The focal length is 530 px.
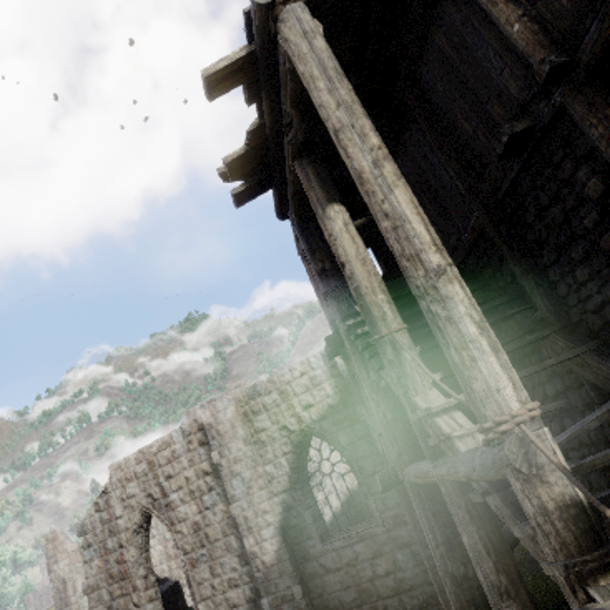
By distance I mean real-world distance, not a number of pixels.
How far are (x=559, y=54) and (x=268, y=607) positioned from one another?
15.4 m

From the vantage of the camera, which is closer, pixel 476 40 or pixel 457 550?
pixel 476 40

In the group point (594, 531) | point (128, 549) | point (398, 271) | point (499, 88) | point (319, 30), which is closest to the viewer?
point (594, 531)

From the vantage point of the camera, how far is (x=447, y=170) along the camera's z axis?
28.1ft

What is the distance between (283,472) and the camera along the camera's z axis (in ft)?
53.2

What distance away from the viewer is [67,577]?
80.2 feet

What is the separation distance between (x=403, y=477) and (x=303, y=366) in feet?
26.0

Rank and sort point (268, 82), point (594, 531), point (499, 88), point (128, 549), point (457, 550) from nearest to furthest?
point (594, 531) → point (499, 88) → point (268, 82) → point (457, 550) → point (128, 549)

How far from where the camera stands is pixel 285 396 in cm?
1657

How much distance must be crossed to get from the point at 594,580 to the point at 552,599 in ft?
30.1

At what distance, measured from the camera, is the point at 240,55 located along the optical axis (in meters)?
6.69

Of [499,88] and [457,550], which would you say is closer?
[499,88]

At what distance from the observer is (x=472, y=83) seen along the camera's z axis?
7.02m

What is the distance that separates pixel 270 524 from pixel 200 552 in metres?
2.99

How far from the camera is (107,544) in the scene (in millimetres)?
18430

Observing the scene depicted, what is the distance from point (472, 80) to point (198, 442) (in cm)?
1416

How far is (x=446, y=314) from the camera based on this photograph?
468cm

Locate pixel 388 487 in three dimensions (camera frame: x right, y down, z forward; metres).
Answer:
(1.41, 3.27, 9.95)

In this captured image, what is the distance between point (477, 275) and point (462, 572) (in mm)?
4493

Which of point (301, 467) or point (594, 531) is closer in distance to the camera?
point (594, 531)

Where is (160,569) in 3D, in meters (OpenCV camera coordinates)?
(-8.11, 14.51, 28.99)

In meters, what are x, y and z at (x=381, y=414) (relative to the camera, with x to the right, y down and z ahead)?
(1.18, 1.77, 8.98)

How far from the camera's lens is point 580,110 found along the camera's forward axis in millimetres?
5337
